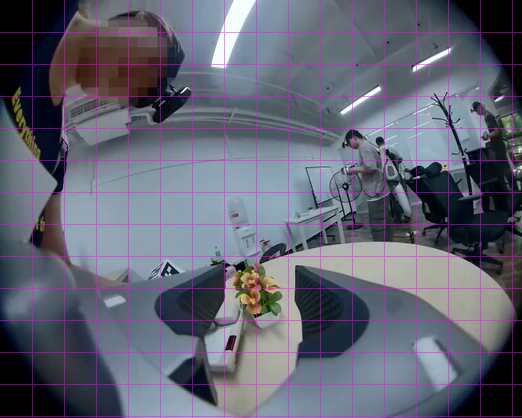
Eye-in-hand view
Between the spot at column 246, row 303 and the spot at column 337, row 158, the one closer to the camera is the spot at column 246, row 303.
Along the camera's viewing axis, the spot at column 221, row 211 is 1.99 meters out.
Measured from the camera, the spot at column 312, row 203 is 3.01 meters away.
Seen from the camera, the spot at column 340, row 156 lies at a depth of 3.80 meters.
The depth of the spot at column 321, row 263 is 0.52 meters.
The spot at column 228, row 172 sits 2.14 meters from the camera.
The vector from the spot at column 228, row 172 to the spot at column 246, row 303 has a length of 2.16 meters.
